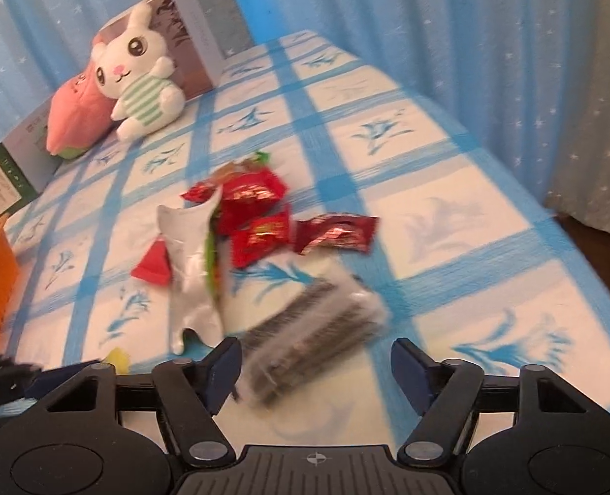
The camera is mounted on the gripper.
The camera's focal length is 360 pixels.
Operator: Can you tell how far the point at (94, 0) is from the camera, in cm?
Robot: 59.5 centimetres
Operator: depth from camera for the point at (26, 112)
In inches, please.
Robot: 29.3 inches
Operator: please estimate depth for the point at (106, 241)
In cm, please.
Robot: 33.4 centimetres
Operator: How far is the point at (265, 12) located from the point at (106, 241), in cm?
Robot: 58.4 centimetres
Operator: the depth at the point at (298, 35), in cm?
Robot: 63.3 centimetres
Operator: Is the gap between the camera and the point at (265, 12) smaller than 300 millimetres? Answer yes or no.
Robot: no
